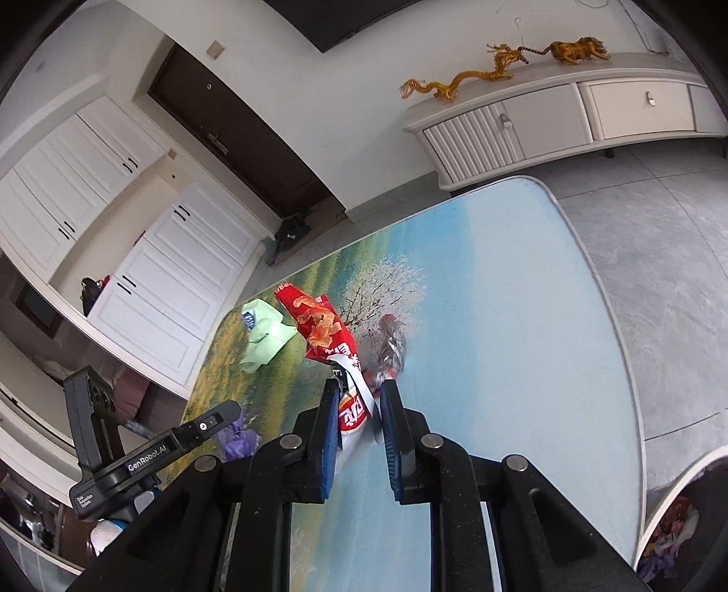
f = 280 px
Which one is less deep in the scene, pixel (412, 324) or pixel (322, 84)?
pixel (412, 324)
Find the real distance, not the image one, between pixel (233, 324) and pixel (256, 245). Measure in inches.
79.7
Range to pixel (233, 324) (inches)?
18.6
